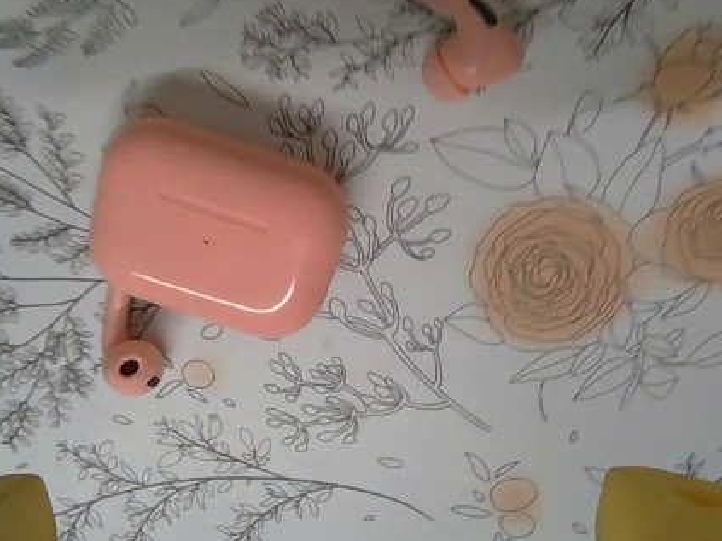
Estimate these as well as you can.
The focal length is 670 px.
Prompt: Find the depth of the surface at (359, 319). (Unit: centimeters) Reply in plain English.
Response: The surface at (359, 319) appears at a camera distance of 17.7 centimeters.

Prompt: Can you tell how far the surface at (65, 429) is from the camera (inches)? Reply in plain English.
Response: The surface at (65, 429) has a depth from the camera of 7.5 inches.

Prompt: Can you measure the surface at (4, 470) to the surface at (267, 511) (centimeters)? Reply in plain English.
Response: The real-world distance between the surface at (4, 470) and the surface at (267, 511) is approximately 8.1 centimeters.

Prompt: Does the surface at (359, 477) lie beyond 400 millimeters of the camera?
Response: No.

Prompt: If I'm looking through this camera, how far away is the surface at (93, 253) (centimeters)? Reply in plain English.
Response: Relative to the camera, the surface at (93, 253) sits at a depth of 15.6 centimeters.

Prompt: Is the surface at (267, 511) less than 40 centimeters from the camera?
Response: Yes.

